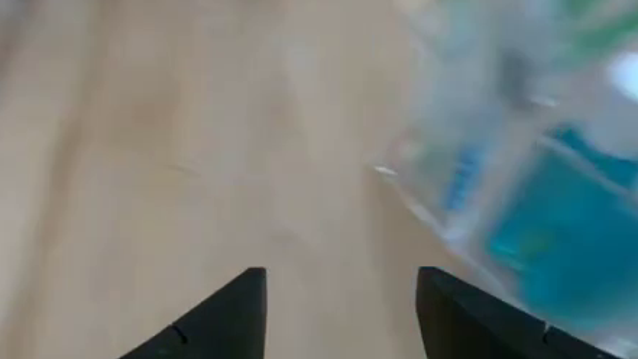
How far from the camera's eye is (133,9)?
0.291 m

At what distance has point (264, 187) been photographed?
0.214 metres

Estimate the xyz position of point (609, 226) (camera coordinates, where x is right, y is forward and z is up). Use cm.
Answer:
(8.6, 14.2, -1.4)

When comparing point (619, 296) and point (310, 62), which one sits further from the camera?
point (310, 62)

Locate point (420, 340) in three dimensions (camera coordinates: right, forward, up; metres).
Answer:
(0.038, 0.175, -0.061)

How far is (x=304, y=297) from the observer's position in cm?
18.3

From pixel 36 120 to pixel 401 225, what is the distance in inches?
7.38

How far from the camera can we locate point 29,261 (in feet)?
0.607

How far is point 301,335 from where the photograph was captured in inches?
6.84

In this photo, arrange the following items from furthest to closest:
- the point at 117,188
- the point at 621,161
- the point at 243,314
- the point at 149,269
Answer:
the point at 117,188 > the point at 149,269 > the point at 621,161 > the point at 243,314

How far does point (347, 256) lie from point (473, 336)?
0.117 meters

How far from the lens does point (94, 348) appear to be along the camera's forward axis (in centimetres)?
16.5

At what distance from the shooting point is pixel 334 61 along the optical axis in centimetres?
27.0

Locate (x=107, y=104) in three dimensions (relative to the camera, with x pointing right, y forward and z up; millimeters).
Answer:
(-110, 241, 39)

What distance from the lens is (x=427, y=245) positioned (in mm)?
200

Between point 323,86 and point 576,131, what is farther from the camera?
point 323,86

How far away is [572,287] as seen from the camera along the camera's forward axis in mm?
165

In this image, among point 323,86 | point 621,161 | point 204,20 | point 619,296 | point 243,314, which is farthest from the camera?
point 204,20

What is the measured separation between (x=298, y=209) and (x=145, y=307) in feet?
0.248

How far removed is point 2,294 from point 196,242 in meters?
0.078

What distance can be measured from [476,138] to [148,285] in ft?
0.453

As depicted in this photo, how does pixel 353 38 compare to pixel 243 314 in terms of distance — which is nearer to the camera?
pixel 243 314

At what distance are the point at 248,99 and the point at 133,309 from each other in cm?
12.3
